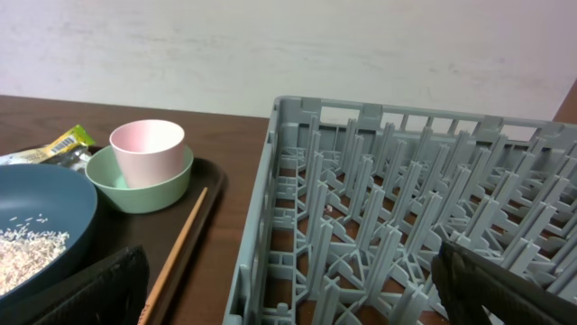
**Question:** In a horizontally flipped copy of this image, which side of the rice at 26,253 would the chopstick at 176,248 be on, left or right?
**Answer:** Left.

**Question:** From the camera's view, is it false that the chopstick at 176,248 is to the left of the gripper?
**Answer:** No.

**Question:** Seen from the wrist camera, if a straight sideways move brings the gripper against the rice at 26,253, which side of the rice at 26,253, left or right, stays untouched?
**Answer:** Left.

